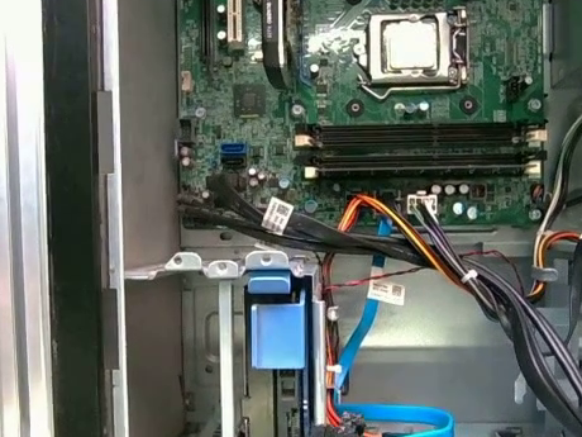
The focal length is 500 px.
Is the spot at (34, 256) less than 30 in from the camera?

yes

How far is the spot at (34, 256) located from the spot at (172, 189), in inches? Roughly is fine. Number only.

5

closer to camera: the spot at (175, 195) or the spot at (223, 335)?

spot at (223, 335)

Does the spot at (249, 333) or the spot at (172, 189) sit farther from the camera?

spot at (172, 189)

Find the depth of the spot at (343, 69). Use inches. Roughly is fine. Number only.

13

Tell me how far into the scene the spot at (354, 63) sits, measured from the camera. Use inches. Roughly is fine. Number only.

13

